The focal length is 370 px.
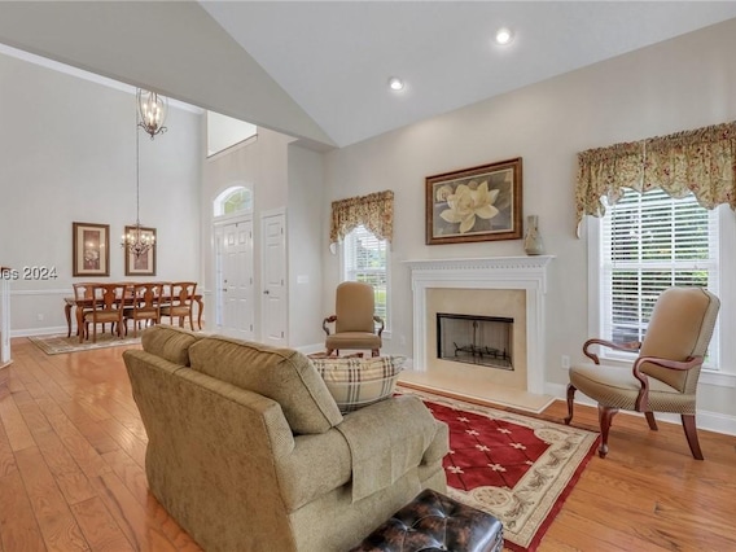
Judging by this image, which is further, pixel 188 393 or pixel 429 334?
pixel 429 334

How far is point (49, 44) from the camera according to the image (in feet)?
9.76

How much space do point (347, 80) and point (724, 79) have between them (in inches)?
135

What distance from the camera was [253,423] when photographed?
1.16 meters

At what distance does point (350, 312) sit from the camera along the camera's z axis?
16.0ft

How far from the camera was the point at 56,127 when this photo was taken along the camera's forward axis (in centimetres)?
732

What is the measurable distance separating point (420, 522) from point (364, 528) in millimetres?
291

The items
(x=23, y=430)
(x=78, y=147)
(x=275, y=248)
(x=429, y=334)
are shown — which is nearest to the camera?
(x=23, y=430)

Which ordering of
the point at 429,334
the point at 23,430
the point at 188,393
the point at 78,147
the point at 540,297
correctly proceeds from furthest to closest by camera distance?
1. the point at 78,147
2. the point at 429,334
3. the point at 540,297
4. the point at 23,430
5. the point at 188,393

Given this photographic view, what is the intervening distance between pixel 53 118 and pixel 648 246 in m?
9.86

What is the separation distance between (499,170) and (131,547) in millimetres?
4104

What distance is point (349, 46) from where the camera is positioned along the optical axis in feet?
12.9

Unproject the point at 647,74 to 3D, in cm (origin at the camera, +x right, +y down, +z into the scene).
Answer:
(237, -171, 316)

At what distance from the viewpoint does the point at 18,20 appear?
2.86 m

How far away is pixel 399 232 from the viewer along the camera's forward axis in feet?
16.0

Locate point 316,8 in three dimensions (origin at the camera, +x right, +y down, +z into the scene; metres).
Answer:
(-0.49, -2.57, 3.59)

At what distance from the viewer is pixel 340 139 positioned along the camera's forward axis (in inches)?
213

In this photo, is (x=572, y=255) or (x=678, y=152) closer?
(x=678, y=152)

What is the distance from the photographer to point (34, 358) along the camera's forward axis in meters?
5.23

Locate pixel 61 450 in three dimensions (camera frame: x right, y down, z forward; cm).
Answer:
(-210, 120, 258)

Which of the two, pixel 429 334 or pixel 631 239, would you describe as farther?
pixel 429 334

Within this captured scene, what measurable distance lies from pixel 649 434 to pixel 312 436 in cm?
291

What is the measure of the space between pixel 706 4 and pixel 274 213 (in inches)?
205
